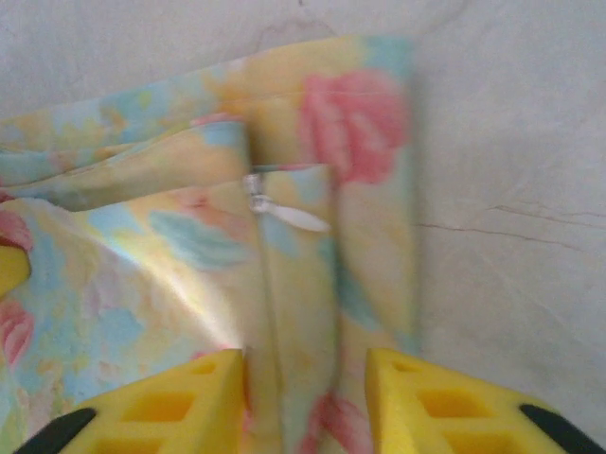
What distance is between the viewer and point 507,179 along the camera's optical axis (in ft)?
0.306

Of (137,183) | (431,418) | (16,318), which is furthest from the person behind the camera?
(16,318)

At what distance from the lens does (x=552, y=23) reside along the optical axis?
86 mm

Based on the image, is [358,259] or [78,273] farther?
[78,273]

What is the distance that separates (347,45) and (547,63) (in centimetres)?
4.9

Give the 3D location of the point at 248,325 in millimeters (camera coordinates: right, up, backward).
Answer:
(-13, -26, -98)

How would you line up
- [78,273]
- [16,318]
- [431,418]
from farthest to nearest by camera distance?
[16,318] > [78,273] > [431,418]

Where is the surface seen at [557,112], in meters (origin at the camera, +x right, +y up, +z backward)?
(0.061, 0.028, -0.087)

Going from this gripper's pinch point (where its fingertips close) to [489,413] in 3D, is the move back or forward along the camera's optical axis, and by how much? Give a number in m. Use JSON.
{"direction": "back", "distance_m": 0.030}

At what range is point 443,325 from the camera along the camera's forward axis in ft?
0.342

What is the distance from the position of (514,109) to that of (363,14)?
0.160ft

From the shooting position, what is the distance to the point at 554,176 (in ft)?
0.292

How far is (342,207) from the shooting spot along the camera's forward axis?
10.1 cm

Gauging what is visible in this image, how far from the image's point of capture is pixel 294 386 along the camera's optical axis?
0.098m

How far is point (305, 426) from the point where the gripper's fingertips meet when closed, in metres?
0.019

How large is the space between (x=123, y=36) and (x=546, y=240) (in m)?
0.162

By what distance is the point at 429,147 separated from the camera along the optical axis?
101 mm

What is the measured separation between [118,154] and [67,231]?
0.042m

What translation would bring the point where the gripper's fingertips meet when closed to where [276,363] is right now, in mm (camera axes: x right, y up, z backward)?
(-7, 0, -4)

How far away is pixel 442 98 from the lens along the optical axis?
9.8 cm

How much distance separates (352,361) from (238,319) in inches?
1.35

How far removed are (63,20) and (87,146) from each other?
0.200 ft

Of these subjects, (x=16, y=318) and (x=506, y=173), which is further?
(x=16, y=318)

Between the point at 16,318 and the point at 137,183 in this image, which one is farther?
the point at 16,318

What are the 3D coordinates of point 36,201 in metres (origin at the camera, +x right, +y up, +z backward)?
(-0.112, 0.011, -0.158)

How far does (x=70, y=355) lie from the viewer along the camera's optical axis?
0.159 metres

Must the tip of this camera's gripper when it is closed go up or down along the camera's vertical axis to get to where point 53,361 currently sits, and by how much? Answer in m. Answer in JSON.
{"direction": "down", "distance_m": 0.026}
